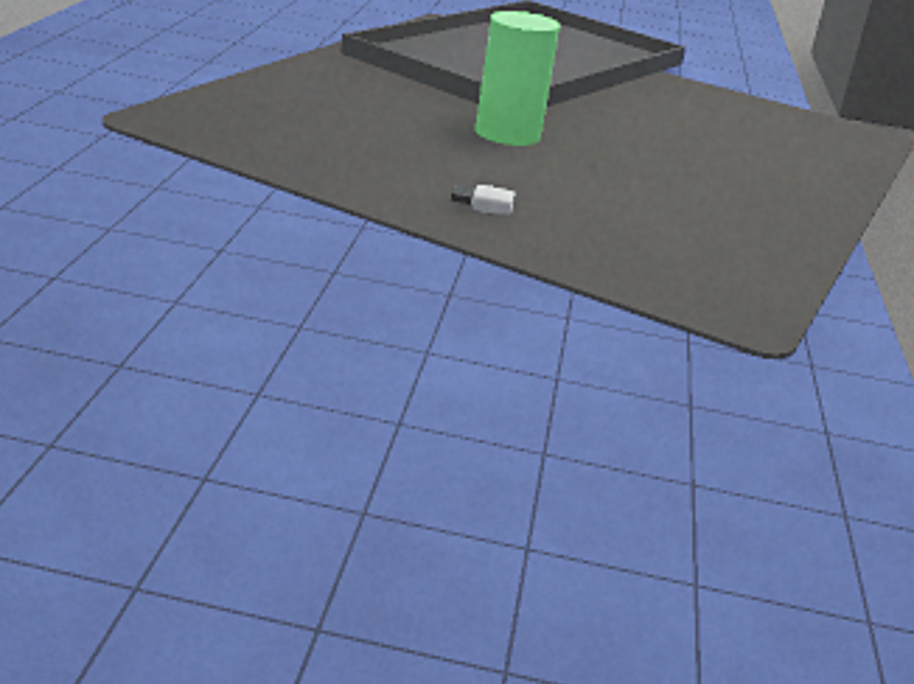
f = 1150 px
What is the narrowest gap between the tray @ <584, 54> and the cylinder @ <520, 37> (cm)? 1.3 cm
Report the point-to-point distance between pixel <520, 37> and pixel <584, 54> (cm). 24.3 cm
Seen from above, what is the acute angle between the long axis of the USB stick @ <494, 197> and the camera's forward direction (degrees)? 84°
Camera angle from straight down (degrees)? 60°
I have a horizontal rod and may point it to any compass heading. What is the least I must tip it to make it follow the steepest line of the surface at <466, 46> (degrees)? 0°
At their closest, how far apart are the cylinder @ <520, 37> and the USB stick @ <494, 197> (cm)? 9.6 cm
